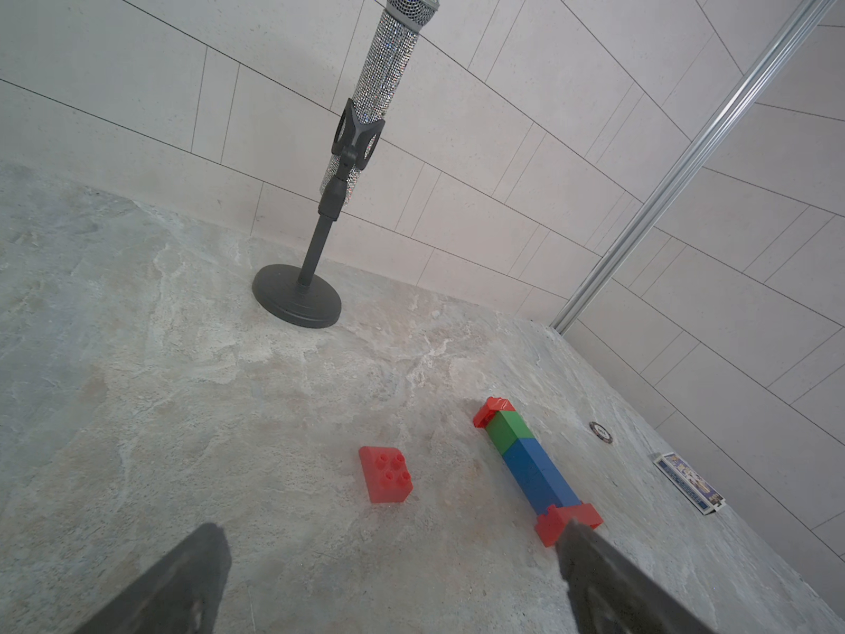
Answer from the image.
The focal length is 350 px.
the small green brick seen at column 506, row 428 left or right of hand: right
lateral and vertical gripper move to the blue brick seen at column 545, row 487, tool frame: 6 inches right; 8 inches down
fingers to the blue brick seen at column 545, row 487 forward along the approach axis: 8 inches
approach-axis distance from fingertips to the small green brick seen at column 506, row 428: 10 inches
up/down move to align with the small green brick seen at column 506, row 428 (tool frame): 7 inches down
